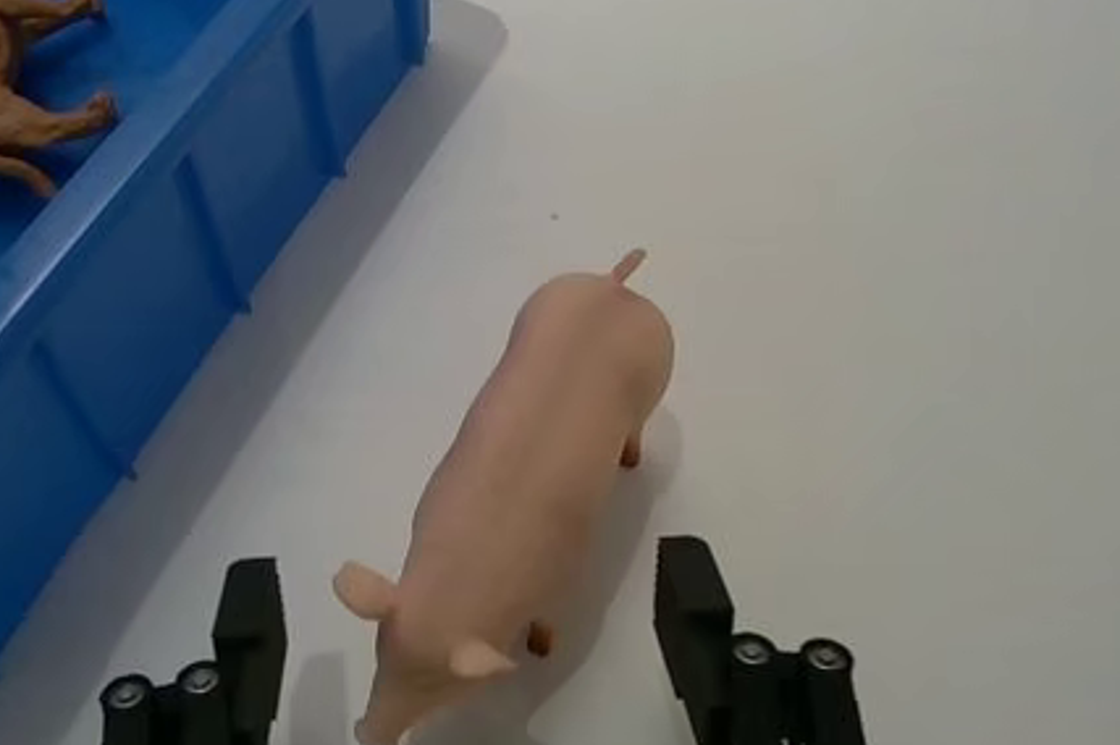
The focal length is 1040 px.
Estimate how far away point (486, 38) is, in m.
0.303
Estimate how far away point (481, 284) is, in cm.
24.9
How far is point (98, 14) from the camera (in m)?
0.303
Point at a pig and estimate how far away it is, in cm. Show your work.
Position in the image: (523, 465)
Opposite edges: (358, 735), (655, 306)
Size in pixels = √((655 − 358)² + (735 − 306)²) = 522 px
Real size ≈ 8.9 cm
Distance = focal length × real size ÷ size in pixels = 1040 × 8.9 ÷ 522 = 17.7 cm
